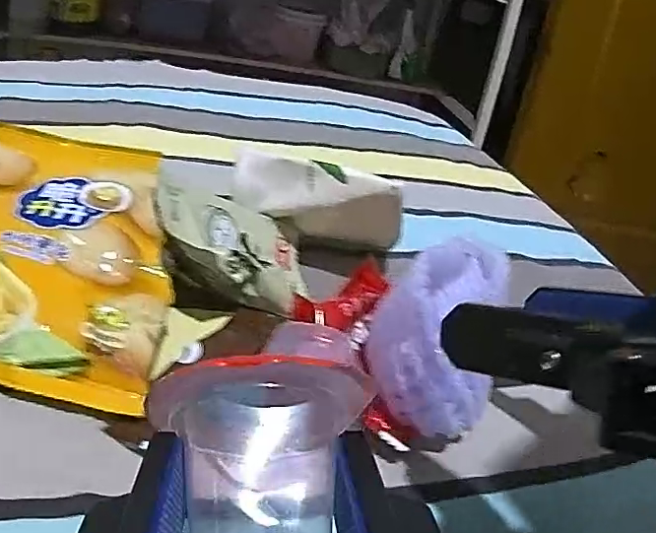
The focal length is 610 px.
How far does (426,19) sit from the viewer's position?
1.38 m

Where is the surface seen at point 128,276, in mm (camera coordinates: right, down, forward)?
(-70, 3, 206)

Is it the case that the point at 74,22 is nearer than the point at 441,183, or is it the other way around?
the point at 441,183

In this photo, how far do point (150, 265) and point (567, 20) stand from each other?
1.16m

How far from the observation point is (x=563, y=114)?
1.21m

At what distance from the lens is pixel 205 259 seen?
0.759 feet

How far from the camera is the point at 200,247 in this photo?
0.778 feet

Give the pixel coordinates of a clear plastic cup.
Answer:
(258, 489)

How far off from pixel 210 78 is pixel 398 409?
16.66 inches

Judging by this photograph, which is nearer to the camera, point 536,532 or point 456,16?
point 536,532

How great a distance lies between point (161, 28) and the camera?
1.20 m

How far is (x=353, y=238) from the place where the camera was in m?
0.29

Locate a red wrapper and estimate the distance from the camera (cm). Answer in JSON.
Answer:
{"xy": [349, 307], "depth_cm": 23.0}

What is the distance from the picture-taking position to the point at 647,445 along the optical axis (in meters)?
0.10

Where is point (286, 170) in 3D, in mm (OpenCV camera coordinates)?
(-19, -44, 276)

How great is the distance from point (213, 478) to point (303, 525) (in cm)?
2.0

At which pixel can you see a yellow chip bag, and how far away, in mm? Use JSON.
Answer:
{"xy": [29, 262], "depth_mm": 191}

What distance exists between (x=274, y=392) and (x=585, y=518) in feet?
0.48

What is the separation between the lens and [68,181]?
0.23 meters

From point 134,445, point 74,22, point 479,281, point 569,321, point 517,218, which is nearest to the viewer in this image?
point 569,321
